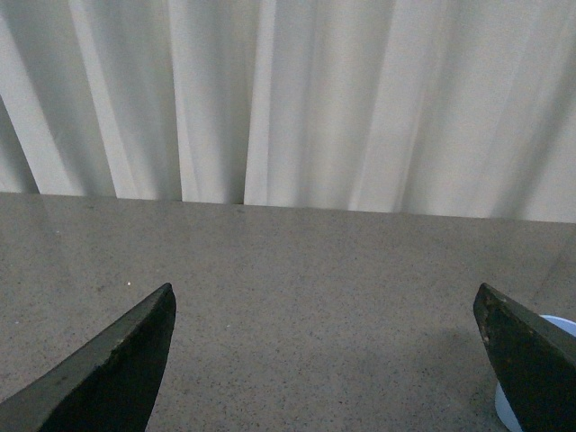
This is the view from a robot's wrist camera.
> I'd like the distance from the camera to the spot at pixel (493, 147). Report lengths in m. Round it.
I'd say 0.60 metres.
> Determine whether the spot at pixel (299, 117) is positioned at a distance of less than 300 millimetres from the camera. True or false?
False
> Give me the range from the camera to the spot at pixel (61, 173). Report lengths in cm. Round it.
The spot at pixel (61, 173) sits about 68 centimetres away.
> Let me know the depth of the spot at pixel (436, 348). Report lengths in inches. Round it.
Close to 16 inches.
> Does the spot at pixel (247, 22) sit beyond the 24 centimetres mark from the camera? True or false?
True
